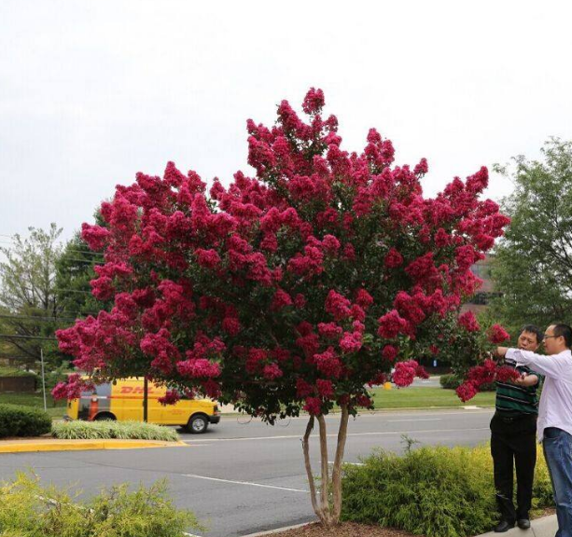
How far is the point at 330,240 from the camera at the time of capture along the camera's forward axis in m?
4.83

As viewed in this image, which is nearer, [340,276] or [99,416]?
[340,276]

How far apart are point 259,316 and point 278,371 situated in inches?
18.9

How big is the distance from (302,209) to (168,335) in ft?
4.66

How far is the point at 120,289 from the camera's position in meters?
5.24

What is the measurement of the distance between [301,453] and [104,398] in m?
7.50

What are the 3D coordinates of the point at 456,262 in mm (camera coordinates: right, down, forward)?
(1298, -46, 5316)

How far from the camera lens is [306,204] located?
5.27m

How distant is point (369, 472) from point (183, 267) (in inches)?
114

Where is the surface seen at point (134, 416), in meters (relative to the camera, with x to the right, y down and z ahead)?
(-4.27, 4.17, 19.73)

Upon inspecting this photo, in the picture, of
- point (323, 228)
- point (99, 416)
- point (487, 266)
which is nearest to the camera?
point (323, 228)

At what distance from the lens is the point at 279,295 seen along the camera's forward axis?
475cm

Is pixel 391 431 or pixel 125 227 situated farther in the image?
pixel 391 431

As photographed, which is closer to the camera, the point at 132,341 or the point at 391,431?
the point at 132,341

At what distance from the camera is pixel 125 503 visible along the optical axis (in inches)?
186

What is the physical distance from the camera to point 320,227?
534 cm

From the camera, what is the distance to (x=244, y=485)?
410 inches

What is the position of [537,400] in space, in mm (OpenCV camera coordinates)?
(2235, 1176, 6227)

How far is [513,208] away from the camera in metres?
21.2

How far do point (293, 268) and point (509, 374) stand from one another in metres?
1.88

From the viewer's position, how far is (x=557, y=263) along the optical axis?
20.9 metres

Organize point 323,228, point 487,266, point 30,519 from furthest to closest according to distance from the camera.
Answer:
point 487,266
point 323,228
point 30,519

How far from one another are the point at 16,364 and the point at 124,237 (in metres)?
32.0
